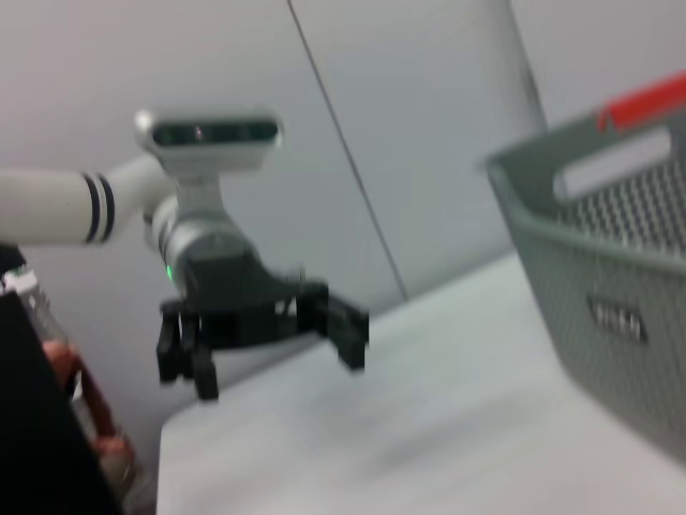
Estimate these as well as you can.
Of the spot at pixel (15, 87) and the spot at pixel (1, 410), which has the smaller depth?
the spot at pixel (1, 410)

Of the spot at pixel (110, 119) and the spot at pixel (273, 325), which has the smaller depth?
the spot at pixel (273, 325)

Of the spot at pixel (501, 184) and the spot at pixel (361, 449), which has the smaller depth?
the spot at pixel (501, 184)

